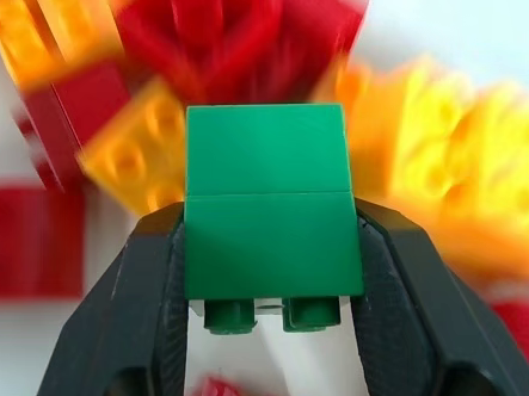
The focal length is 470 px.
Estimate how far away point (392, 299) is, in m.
0.069
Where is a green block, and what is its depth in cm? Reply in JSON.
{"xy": [271, 210], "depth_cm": 8.7}
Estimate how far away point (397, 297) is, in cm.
6.8
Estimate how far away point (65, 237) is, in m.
0.124
